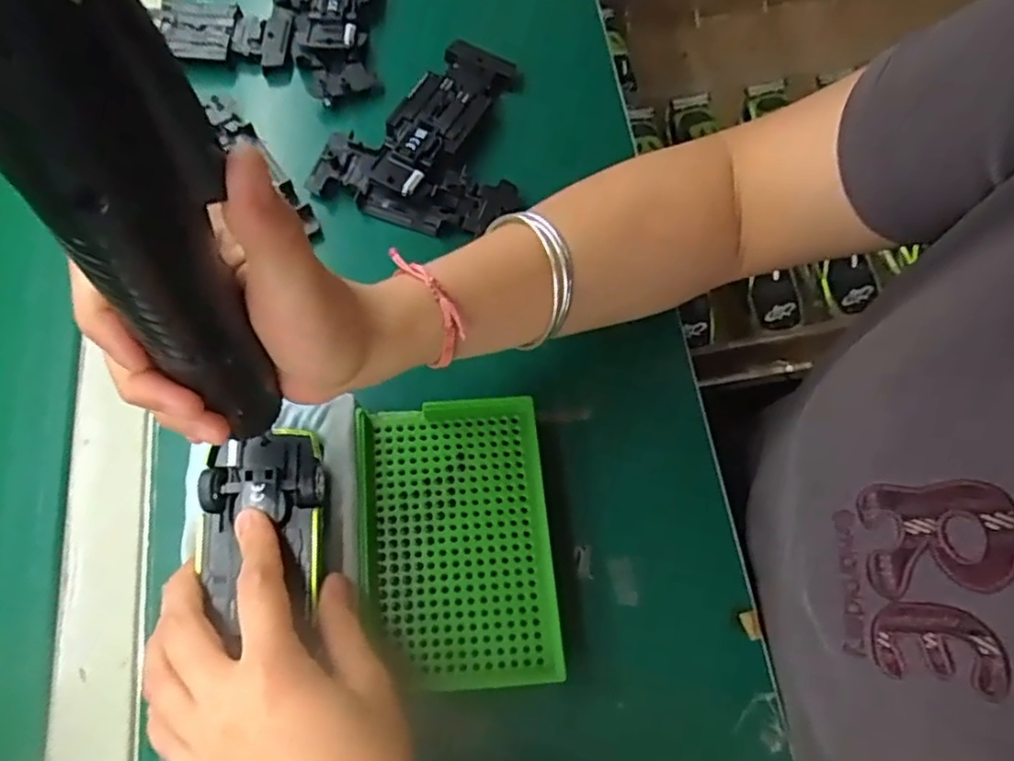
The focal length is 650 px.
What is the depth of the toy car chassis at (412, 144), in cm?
41.5
